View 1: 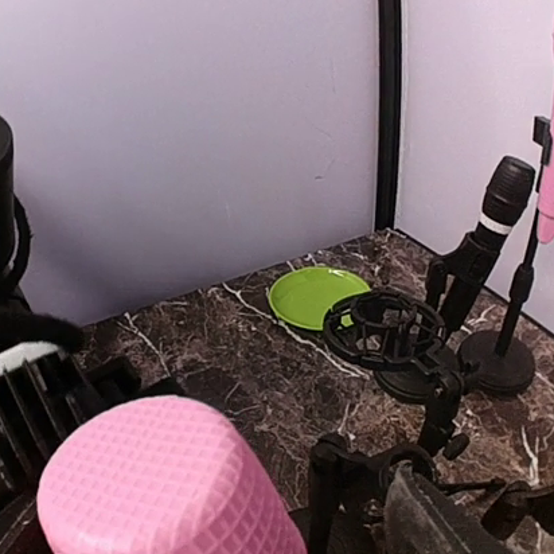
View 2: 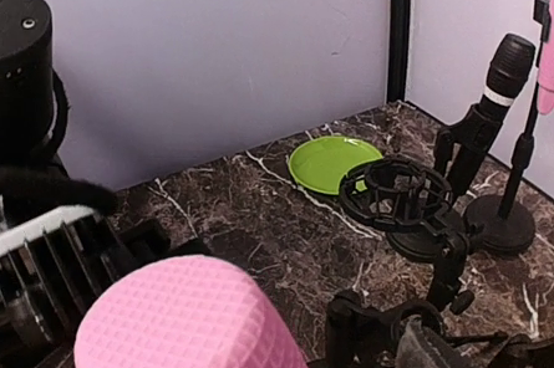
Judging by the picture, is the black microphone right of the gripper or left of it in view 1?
right
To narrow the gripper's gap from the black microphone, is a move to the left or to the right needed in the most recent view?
right
